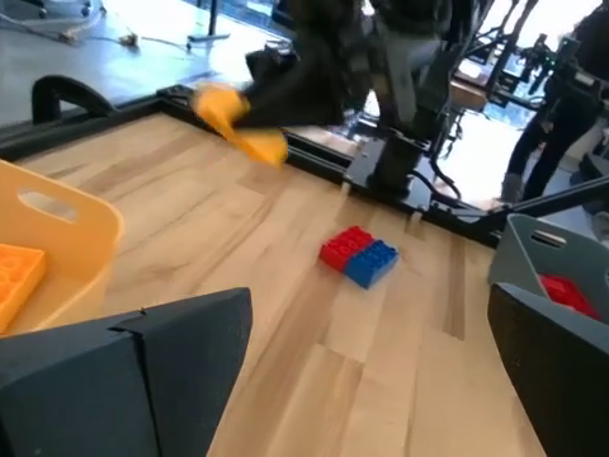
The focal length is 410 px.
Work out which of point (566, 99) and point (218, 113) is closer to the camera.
Point (218, 113)

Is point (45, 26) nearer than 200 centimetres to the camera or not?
No

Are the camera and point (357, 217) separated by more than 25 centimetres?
Yes

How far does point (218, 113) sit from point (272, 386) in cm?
19.4 centimetres

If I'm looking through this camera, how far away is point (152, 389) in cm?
6.3 centimetres

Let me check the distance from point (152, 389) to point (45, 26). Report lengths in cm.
403.2 centimetres

